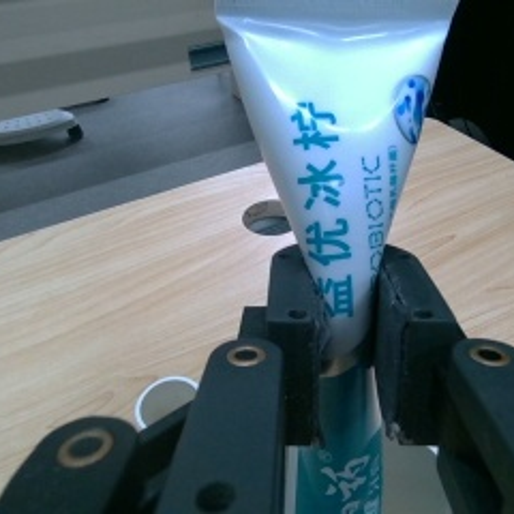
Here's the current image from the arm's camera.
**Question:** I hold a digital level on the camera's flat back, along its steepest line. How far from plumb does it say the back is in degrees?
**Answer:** Approximately 42°

